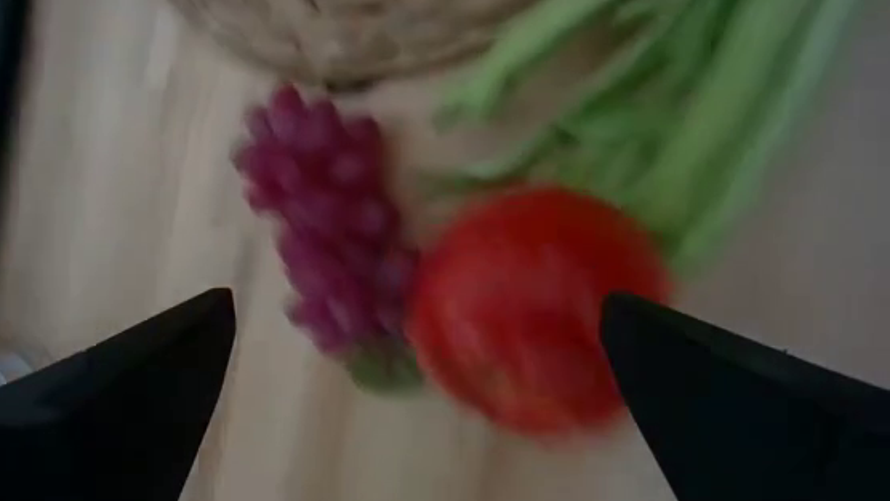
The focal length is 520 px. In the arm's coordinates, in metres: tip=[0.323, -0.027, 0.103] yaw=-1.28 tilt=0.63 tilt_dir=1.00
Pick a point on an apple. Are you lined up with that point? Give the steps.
Apple: pixel (538, 308)
Going straight down, the gripper lands at: (477, 313)
Error right in the picture ~ 0.016 m
Error up in the picture ~ 0.001 m
Picture right, in the arm's axes = (cos(yaw), sin(yaw)) = (cos(-1.28), sin(-1.28)) = (0.287, -0.958)
Picture up, in the arm's axes = (-sin(yaw), cos(yaw)) = (0.958, 0.287)
Move = error right * picture right + error up * picture up = 0.016 * (0.287, -0.958) + 0.001 * (0.958, 0.287) = (0.006, -0.015) m
Goal = tip + move = (0.323, -0.027) + (0.006, -0.015) = (0.329, -0.042) m
Distance to move = sqrt(0.006**2 + (-0.015)**2) = 0.016 m
Lined up (within 0.02 m)? 0.016 < 0.02, so yes
